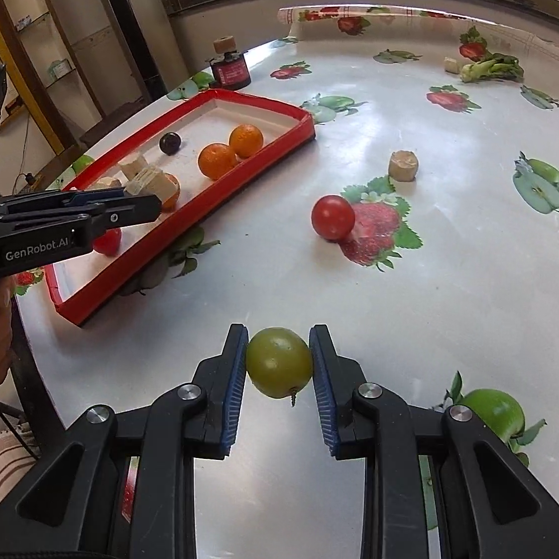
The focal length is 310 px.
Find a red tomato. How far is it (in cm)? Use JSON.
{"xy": [333, 214], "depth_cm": 20.4}
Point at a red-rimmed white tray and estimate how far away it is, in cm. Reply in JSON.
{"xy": [217, 117], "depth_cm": 38.4}
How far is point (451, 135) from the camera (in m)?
0.270
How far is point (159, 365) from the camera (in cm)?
18.7
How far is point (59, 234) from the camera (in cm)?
11.4
